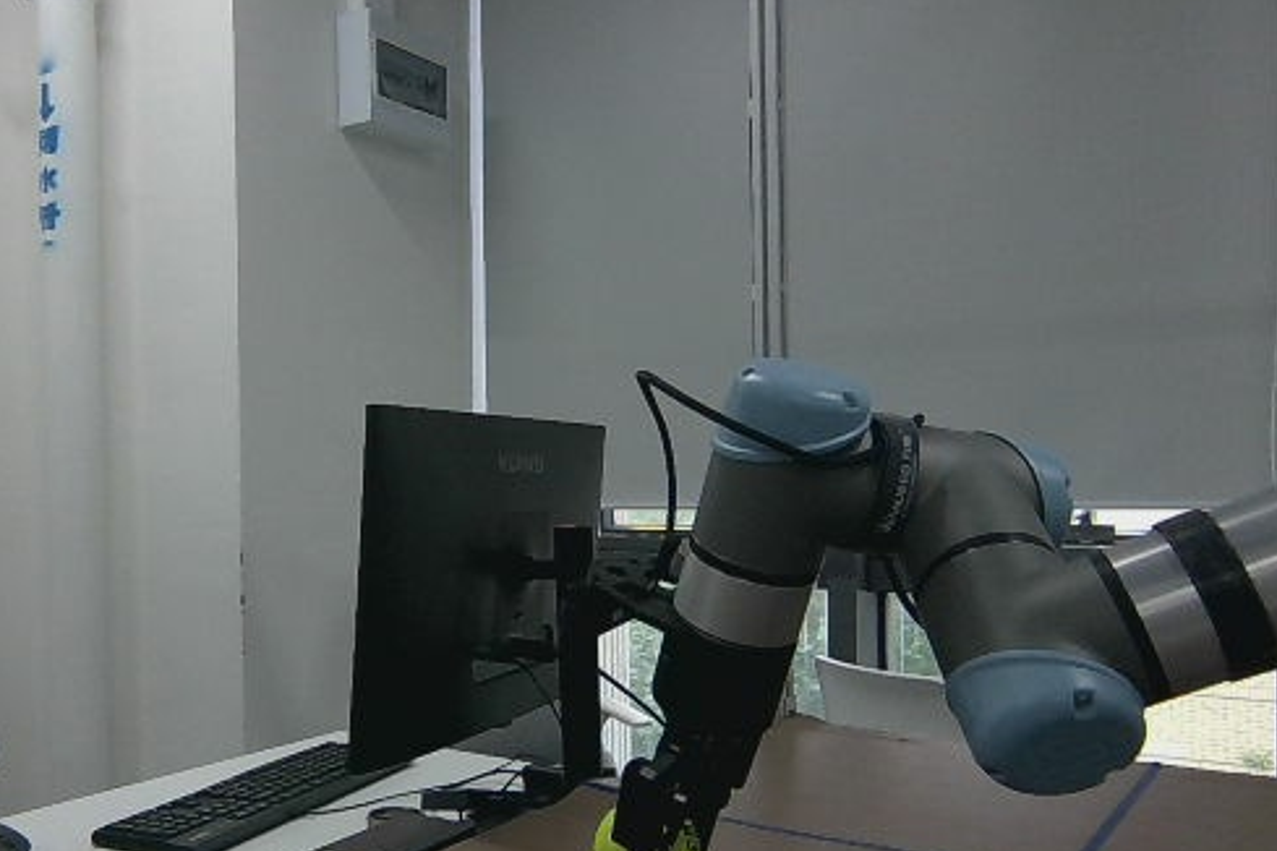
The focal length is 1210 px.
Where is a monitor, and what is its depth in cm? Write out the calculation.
Pixel: (471, 492)
Edges: (463, 739), (486, 416)
Size in the image = sqrt((486 - 463)**2 + (739 - 416)**2) = 324 px
Real size ~ 31.6 cm
Distance = focal length * real size / size in the image = 1210 * 31.6 / 324 = 118.0 cm
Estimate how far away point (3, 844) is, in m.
1.23
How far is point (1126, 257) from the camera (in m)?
1.89
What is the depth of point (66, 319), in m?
2.50
